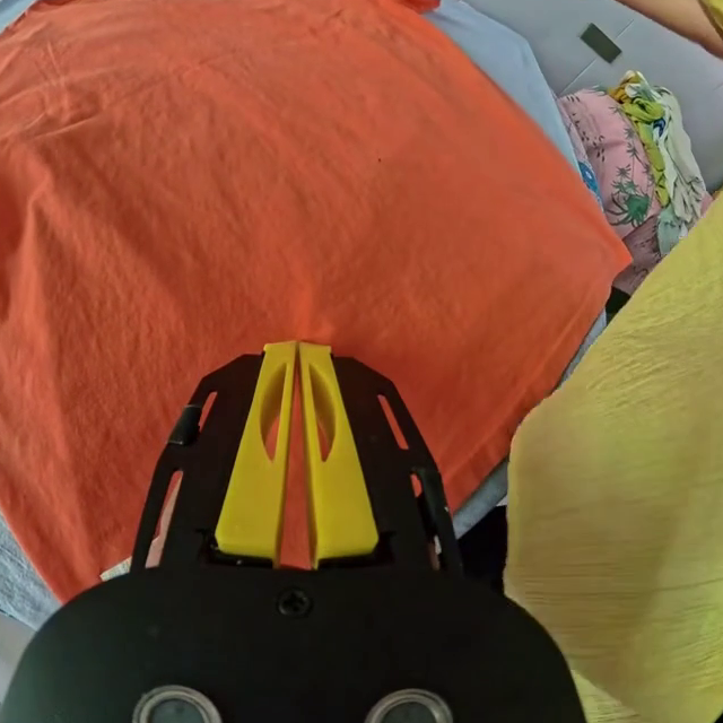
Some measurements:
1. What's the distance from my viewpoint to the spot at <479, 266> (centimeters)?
24.8
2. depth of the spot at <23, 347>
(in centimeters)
12.0
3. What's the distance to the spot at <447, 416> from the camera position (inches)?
8.6
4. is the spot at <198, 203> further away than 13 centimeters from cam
yes
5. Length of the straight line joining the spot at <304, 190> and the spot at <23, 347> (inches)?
8.5
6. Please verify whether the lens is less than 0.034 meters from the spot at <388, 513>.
no
